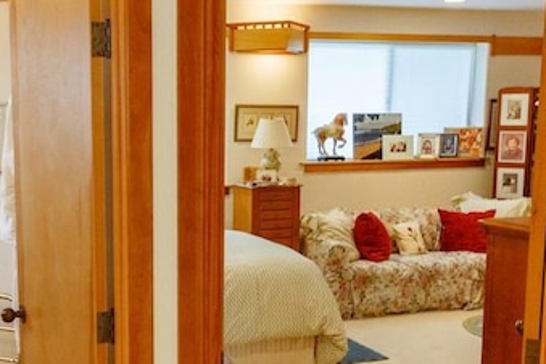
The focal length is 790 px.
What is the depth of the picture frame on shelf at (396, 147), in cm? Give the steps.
Edges: (381, 148), (414, 148)
Actual size ≈ 32.3 cm
Apparent size = 414 - 381 = 33 px
Distance from the camera = focal length × actual size / apparent size = 790 × 32.3 / 33 = 773.2 cm
